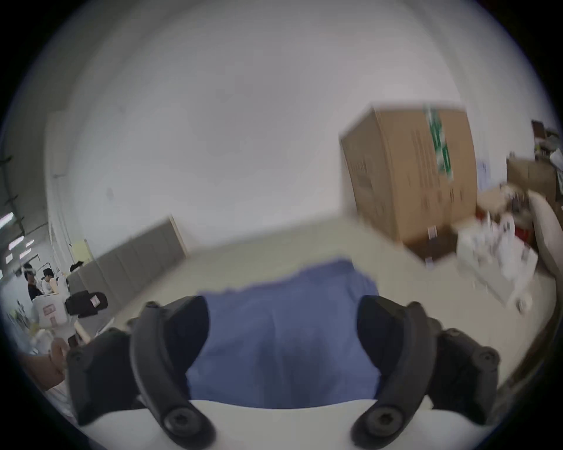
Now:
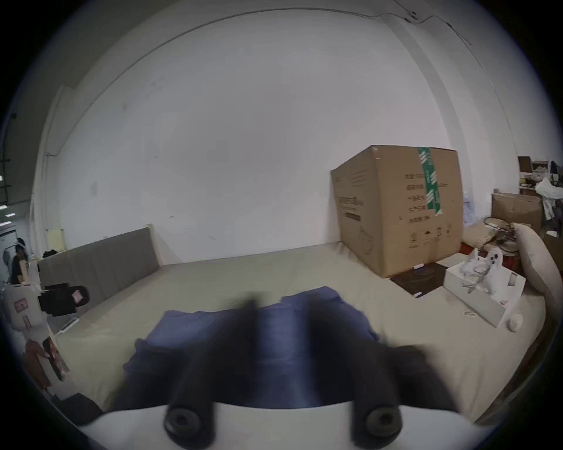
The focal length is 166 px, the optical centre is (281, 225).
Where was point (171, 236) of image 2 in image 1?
[192, 223]
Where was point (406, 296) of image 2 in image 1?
[418, 262]
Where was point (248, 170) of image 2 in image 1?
[256, 148]
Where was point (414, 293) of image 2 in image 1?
[425, 257]
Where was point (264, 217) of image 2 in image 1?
[278, 191]
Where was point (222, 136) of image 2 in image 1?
[224, 119]
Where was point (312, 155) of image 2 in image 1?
[317, 124]
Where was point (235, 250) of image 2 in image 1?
[254, 227]
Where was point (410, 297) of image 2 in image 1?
[421, 263]
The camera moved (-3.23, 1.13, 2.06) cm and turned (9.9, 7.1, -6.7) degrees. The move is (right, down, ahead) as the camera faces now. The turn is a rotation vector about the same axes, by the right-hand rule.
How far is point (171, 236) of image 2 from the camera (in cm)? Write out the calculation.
Match in image 1: (192, 223)
Lens distortion: too large to triangulate
Depth: about 119.1 cm
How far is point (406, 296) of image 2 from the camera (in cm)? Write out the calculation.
Match in image 1: (418, 262)
Lens distortion: too large to triangulate
Depth: about 39.8 cm
